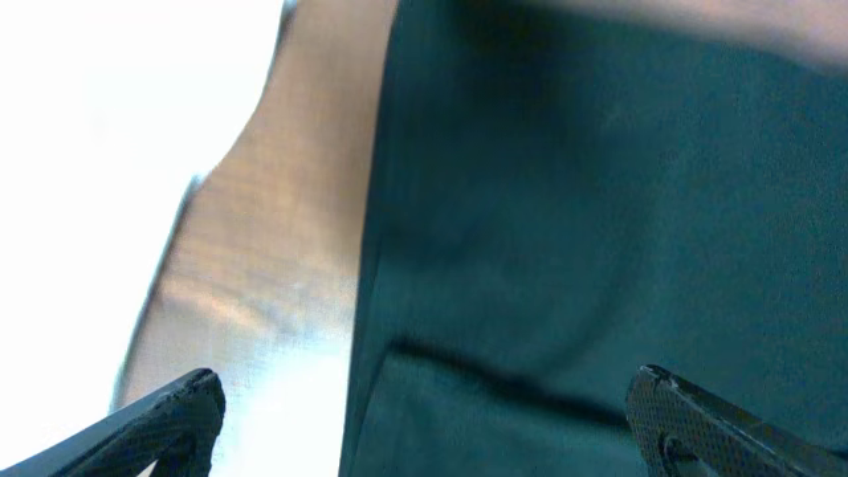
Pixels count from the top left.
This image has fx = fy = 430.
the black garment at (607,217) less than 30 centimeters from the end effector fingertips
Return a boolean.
true
